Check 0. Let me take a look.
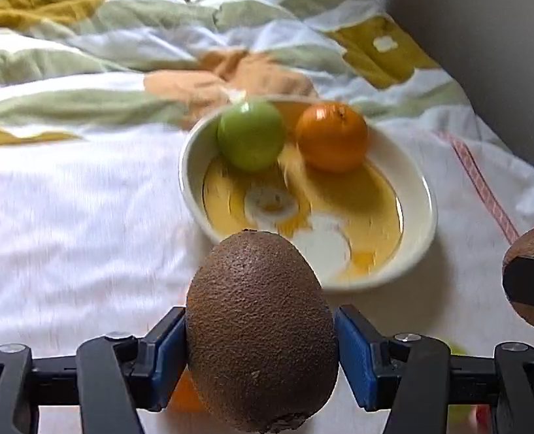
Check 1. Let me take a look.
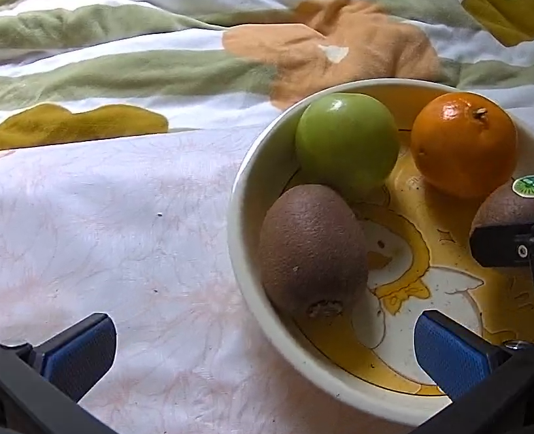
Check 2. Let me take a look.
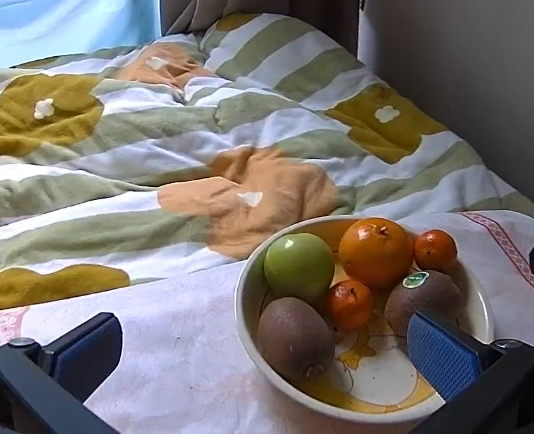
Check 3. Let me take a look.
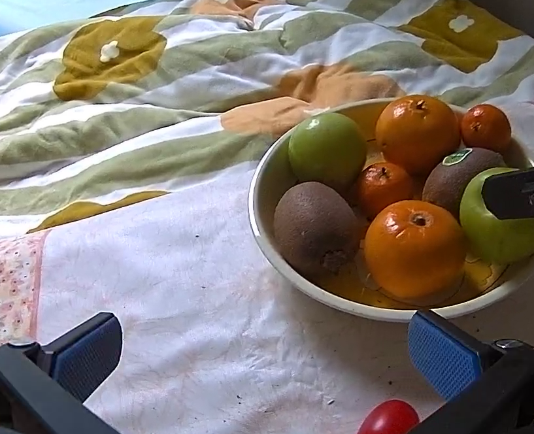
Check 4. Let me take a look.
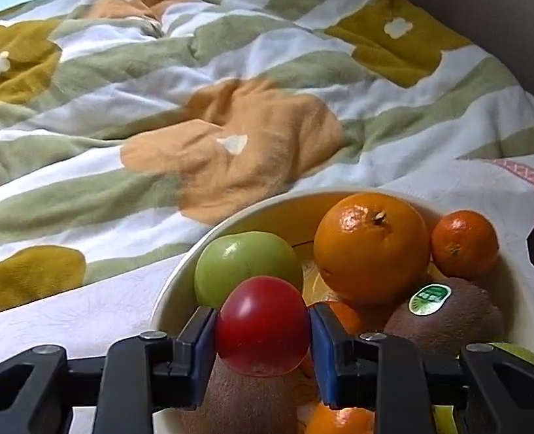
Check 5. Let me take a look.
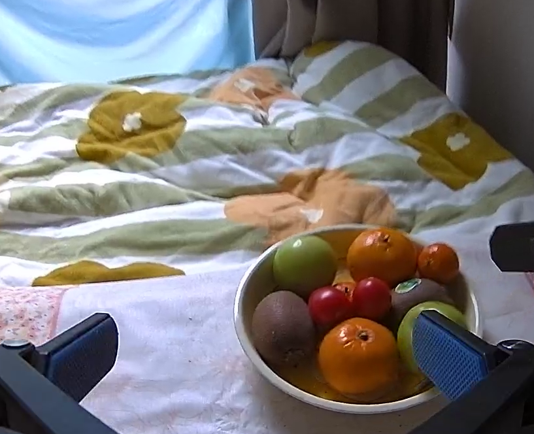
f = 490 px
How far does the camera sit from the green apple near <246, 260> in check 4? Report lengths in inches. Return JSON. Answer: {"result_in": 9.1}
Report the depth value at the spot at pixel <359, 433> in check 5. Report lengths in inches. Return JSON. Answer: {"result_in": 12.5}
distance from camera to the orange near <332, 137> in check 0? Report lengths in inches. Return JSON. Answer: {"result_in": 14.9}
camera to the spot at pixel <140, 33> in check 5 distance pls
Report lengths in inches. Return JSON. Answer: {"result_in": 57.3}
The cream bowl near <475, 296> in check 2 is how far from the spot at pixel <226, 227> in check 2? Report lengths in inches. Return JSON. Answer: {"result_in": 16.4}
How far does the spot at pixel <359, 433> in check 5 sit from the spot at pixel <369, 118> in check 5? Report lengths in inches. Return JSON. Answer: {"result_in": 35.0}
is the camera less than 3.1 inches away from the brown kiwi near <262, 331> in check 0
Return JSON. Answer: {"result": false}
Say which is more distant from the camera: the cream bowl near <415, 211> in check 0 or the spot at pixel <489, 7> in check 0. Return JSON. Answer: {"result": "spot at pixel <489, 7> in check 0"}
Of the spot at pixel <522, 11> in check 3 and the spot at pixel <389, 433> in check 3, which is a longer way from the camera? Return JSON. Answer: {"result": "spot at pixel <522, 11> in check 3"}
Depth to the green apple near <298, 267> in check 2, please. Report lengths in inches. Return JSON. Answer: {"result_in": 14.3}
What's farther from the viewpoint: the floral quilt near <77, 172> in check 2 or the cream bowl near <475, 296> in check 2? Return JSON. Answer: {"result": "floral quilt"}
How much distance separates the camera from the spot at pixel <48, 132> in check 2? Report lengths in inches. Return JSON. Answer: {"result_in": 33.3}
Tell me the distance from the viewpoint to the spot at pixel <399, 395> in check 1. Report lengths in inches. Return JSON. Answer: {"result_in": 7.9}
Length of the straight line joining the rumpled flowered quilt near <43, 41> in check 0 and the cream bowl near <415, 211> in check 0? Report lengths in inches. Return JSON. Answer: {"result_in": 28.2}
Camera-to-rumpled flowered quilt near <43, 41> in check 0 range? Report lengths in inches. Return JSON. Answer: {"result_in": 30.1}
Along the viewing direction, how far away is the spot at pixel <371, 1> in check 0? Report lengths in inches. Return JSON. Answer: {"result_in": 40.7}
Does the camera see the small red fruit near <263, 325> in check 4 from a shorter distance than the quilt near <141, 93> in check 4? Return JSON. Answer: {"result": true}
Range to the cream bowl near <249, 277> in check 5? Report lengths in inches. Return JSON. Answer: {"result_in": 16.0}
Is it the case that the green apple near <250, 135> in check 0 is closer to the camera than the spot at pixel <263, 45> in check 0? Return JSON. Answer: {"result": true}
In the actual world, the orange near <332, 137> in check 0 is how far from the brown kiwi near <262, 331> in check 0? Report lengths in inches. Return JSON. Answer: {"result_in": 10.8}
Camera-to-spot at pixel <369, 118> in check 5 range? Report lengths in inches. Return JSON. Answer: {"result_in": 43.4}
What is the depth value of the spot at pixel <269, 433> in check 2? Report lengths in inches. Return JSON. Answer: {"result_in": 12.0}
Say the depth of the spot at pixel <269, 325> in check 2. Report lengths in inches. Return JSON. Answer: {"result_in": 13.1}
